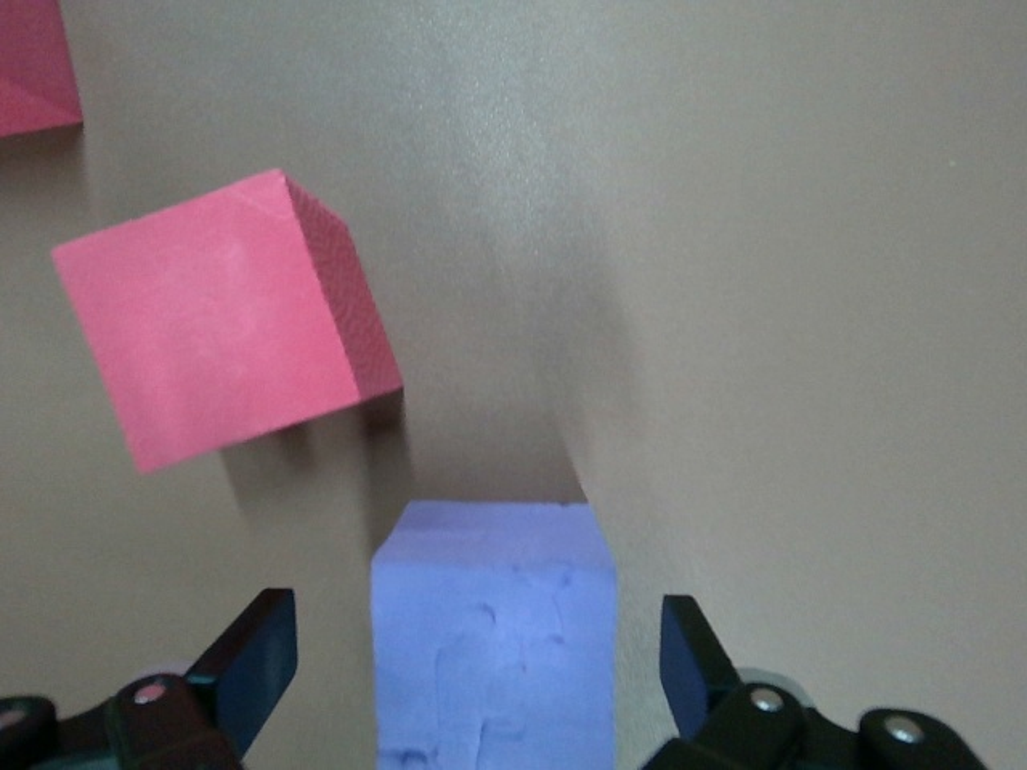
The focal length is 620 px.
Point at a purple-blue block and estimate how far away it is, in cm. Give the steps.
Pixel: (493, 594)
Opposite edges: (374, 635), (613, 635)
Span in the image = 613 − 374 = 239 px
Physical span ≈ 6.1 cm
Depth = focal length × physical span ÷ span in the image = 620 × 6.1 ÷ 239 = 15.8 cm
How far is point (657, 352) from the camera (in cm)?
21.1
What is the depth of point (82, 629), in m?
0.22
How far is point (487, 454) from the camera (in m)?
0.21
